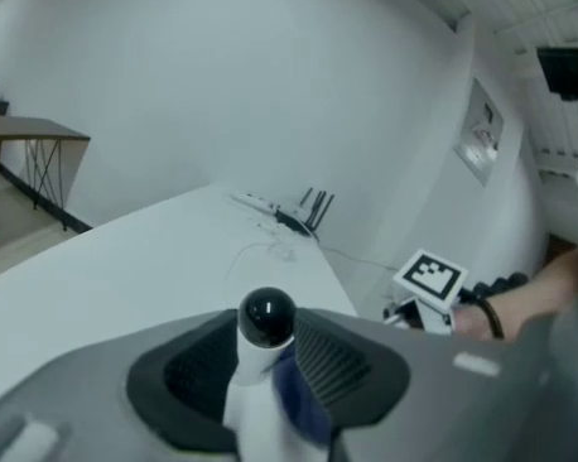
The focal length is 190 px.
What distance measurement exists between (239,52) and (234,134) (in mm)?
469

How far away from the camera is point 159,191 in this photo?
925 mm

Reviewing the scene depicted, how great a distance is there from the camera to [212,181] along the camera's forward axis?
0.97 m

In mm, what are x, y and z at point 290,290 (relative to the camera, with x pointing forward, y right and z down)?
(434, 6, 139)

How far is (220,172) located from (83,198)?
1010 mm

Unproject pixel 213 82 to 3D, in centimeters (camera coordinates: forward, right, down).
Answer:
(78.7, -37.4, -79.1)

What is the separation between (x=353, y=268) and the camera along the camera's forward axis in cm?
113.3

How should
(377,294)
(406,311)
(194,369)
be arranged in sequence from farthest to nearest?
(377,294)
(406,311)
(194,369)

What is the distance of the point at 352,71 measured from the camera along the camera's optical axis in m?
0.84

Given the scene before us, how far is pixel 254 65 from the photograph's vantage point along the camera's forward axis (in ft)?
2.57

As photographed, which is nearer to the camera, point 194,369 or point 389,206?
point 194,369

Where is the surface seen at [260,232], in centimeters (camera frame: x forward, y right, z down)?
(66.1, -9.9, 0.7)

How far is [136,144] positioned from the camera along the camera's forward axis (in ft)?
2.67

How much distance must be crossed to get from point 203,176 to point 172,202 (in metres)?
0.49

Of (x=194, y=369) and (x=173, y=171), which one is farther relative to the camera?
(x=173, y=171)

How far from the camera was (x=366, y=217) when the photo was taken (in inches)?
43.91

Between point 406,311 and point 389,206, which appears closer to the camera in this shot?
point 406,311

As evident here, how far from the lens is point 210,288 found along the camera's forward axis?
311mm

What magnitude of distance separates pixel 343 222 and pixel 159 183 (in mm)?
1101

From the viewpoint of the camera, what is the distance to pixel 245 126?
2.940 feet

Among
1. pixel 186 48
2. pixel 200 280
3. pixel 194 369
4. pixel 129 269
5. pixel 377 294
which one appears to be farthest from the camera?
pixel 377 294

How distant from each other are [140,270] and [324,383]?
12.14 inches

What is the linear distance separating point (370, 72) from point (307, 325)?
1.27m
